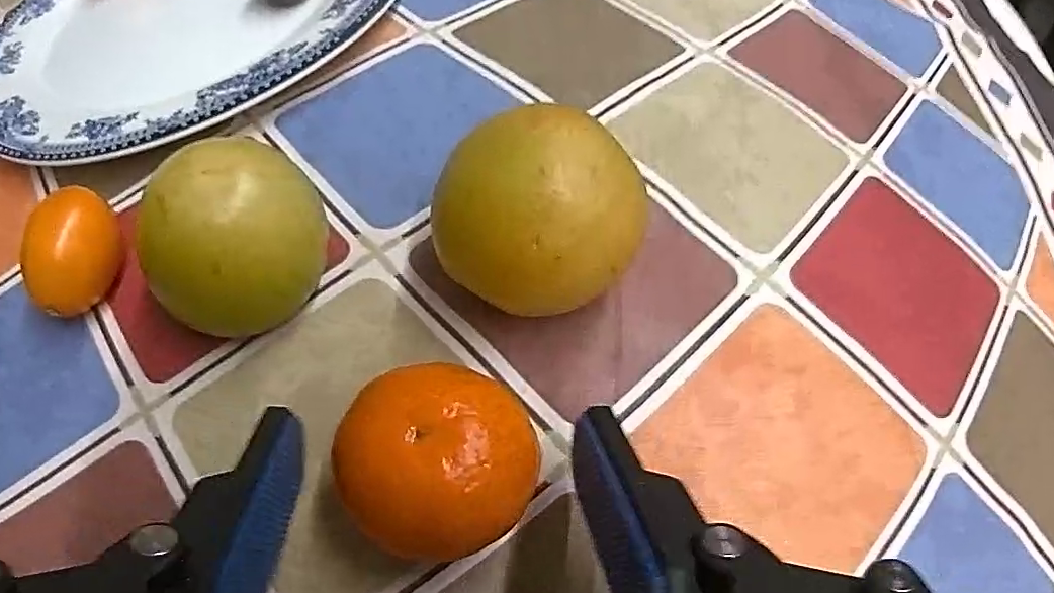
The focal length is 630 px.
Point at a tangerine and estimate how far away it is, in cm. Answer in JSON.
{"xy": [436, 457], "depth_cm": 10.5}
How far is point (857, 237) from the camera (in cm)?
16.5
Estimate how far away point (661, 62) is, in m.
0.214
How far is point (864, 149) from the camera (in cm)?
18.6
